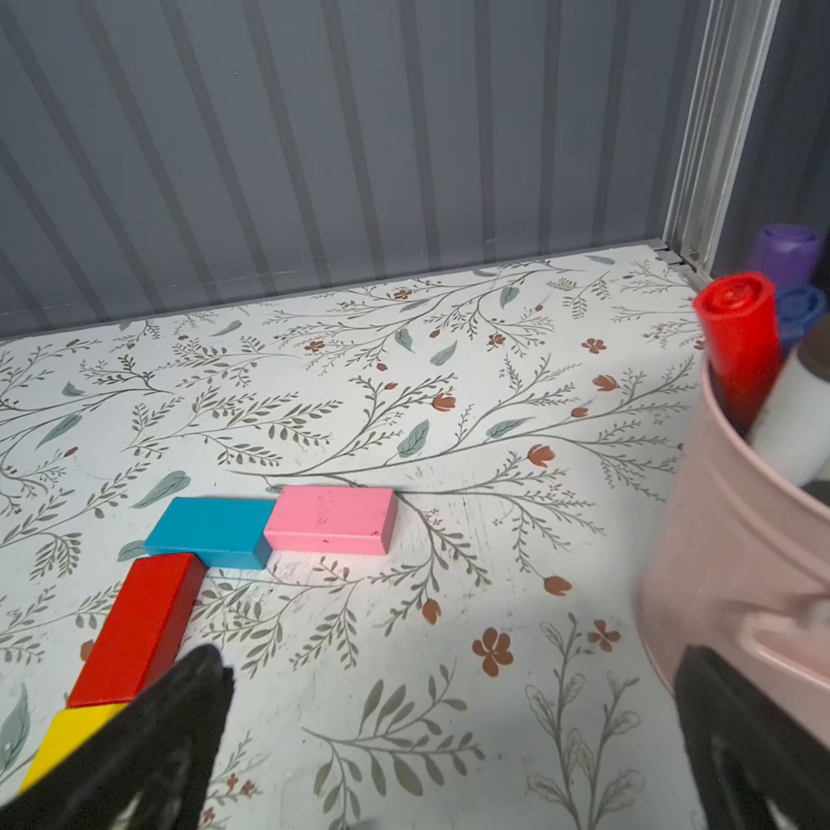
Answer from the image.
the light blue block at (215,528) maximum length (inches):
2
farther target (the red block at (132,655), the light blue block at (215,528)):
light blue block
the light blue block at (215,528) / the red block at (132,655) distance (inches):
2
